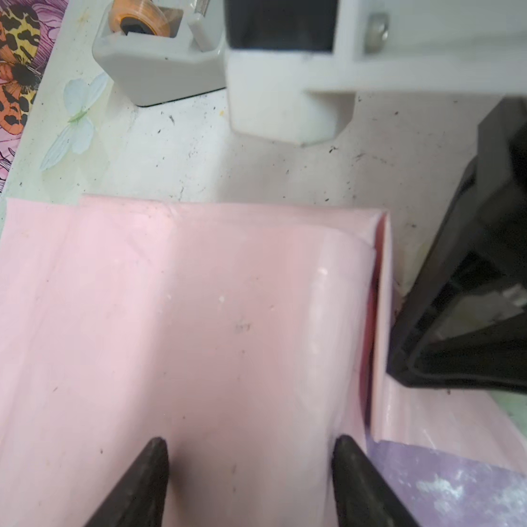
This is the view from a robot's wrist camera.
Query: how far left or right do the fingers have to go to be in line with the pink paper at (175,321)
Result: About 24 millimeters to the left.
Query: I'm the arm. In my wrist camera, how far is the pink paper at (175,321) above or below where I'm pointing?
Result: 27 millimeters up relative to the gripper axis.
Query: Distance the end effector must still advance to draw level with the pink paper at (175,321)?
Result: The pink paper at (175,321) is 27 millimeters ahead.
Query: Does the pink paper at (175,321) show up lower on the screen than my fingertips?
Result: No.
